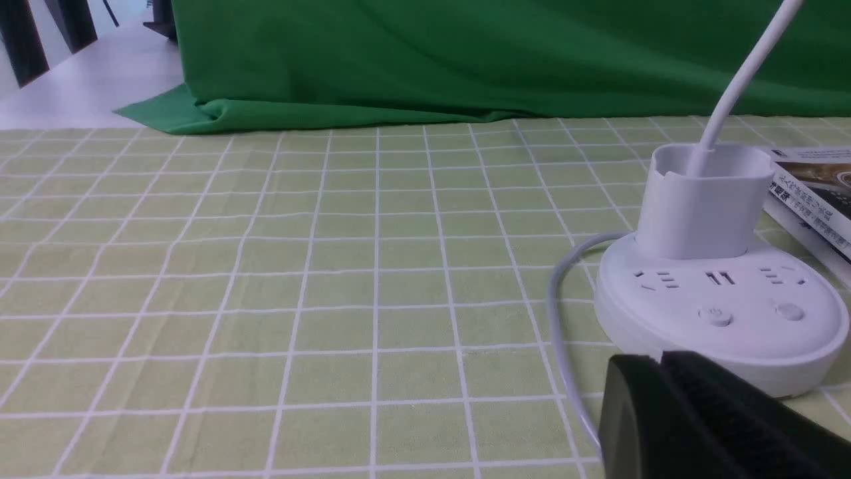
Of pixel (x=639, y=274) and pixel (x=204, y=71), pixel (x=204, y=71) is higher.
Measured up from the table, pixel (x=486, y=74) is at 2 inches.
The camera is 9 inches above the table.
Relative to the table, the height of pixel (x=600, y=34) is 3 inches.
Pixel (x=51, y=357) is 0 inches above the table.
